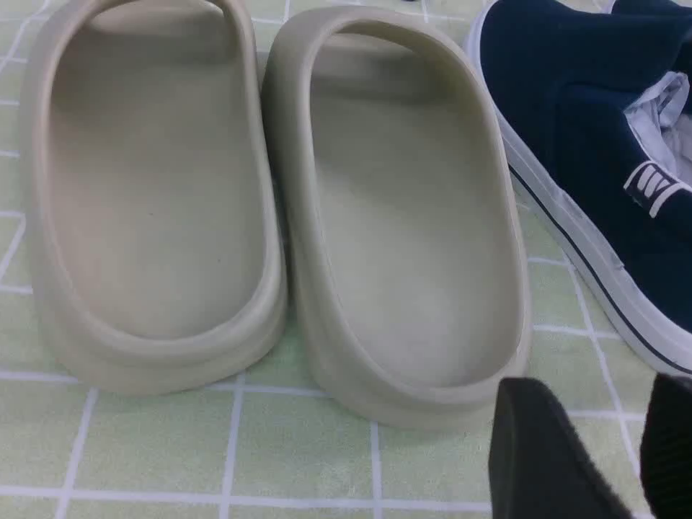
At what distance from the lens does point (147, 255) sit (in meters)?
0.248

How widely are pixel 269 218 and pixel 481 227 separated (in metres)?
0.092

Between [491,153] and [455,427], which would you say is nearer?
[455,427]

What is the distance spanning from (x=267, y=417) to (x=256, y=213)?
76 millimetres

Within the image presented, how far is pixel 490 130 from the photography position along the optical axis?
10.94 inches

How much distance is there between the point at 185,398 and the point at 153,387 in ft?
0.042

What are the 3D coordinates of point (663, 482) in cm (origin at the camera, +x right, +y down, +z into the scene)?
(5.3, 3.7, 10.8)

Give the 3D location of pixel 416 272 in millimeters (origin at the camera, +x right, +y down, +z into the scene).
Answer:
(28, 5, 262)

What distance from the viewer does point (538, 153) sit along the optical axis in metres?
0.326

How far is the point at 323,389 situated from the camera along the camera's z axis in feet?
0.743

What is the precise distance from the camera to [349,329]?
21.4 centimetres

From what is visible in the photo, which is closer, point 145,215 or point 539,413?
point 539,413

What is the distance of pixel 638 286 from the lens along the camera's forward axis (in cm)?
26.6

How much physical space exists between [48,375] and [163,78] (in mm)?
163

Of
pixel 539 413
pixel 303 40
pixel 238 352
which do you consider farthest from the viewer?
pixel 303 40

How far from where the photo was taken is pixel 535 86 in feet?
1.078

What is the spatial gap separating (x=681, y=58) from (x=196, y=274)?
0.269 m

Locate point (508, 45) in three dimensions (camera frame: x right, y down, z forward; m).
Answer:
(0.086, -0.113, 0.346)

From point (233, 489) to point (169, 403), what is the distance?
0.126ft

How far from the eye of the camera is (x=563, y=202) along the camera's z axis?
308 mm

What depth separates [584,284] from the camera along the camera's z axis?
293 mm

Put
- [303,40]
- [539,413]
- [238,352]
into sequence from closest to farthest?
[539,413] → [238,352] → [303,40]

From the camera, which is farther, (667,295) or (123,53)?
(123,53)
